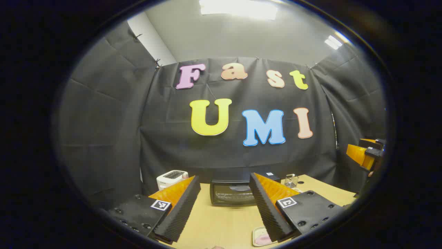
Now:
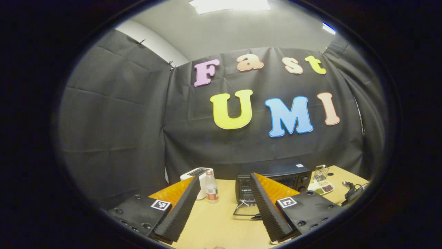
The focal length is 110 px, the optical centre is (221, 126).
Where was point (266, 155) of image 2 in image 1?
[238, 162]
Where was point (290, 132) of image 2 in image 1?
[263, 142]
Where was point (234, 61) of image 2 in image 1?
[220, 68]
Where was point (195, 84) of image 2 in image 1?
[177, 87]
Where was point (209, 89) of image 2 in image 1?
[190, 94]
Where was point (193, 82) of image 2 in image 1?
[176, 85]
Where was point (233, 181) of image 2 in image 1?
[207, 185]
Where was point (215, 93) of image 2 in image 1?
[196, 98]
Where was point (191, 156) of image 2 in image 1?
[165, 158]
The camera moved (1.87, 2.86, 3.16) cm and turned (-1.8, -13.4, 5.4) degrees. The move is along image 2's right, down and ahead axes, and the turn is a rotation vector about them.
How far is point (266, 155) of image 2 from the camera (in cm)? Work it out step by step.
Match in image 1: (238, 162)
Lens distortion: too large to triangulate
Estimated depth ≈ 71.7 cm
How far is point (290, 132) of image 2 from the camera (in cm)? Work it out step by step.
Match in image 1: (263, 142)
Lens distortion: too large to triangulate
Estimated depth ≈ 67.6 cm
